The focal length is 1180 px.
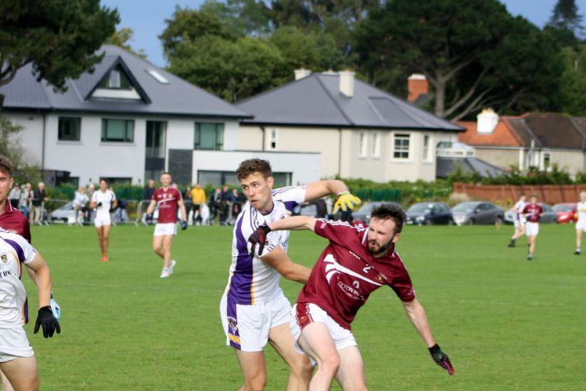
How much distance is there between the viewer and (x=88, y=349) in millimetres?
15535

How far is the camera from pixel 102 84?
7148 centimetres

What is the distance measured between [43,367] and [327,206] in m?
37.5

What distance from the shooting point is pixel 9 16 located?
55.8 m

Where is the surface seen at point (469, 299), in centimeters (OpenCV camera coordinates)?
(356, 211, 2394)

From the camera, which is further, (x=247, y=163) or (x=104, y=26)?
(x=104, y=26)

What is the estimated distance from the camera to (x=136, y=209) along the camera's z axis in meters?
59.0

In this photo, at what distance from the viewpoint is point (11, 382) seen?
8.76 metres

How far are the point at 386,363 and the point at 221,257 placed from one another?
18.8 metres

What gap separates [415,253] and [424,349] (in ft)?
72.7

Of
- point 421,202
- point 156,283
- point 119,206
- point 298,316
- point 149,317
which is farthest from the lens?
point 421,202

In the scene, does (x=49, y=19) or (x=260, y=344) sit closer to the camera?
(x=260, y=344)

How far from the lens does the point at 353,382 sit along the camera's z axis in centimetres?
905

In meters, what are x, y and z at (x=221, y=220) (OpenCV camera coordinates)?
(-3.54, 1.26, 58.60)

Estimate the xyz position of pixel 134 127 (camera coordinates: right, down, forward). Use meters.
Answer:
(-9.69, -4.16, 72.19)

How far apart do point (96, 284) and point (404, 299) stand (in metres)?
16.0

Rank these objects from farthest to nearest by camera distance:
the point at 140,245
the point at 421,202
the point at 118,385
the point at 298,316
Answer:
the point at 421,202 > the point at 140,245 > the point at 118,385 > the point at 298,316

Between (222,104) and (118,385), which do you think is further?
(222,104)

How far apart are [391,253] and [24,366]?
2.97 metres

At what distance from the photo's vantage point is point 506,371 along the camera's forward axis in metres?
15.0

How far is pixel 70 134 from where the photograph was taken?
70.3m

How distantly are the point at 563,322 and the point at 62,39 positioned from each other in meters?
41.6

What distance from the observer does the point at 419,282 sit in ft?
91.2
